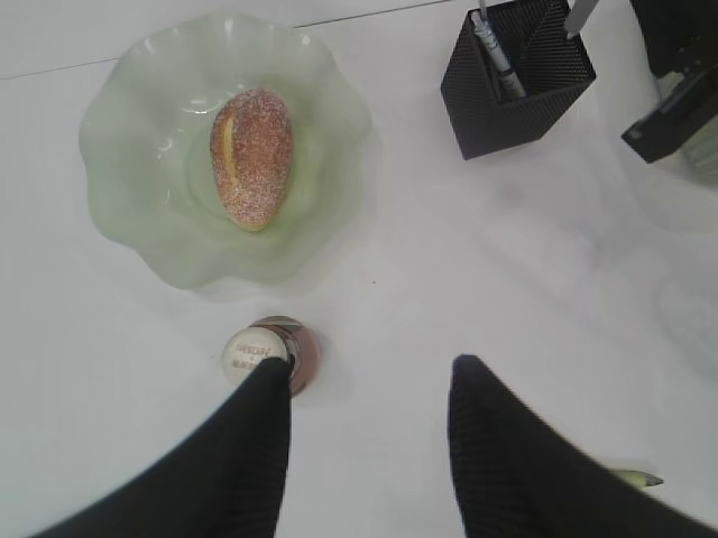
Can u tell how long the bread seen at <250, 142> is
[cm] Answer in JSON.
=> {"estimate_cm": 10.7}
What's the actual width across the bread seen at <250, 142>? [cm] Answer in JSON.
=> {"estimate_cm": 5.9}
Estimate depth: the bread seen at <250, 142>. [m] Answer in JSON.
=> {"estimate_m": 0.408}
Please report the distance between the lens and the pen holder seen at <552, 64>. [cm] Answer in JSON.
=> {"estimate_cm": 42.8}
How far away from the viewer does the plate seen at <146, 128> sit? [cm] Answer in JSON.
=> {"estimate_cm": 45.4}
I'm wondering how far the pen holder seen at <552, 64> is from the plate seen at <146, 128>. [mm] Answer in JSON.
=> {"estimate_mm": 327}
